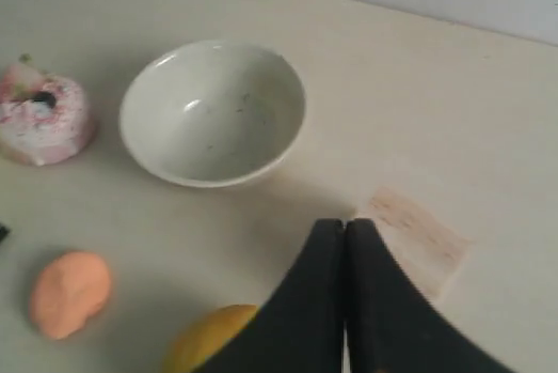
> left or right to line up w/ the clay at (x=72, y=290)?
I'd say left.
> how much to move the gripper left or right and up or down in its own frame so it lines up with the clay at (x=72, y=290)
It's 164 millimetres to the left and 142 millimetres down.
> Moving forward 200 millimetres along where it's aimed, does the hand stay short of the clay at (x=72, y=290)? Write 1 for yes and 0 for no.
0
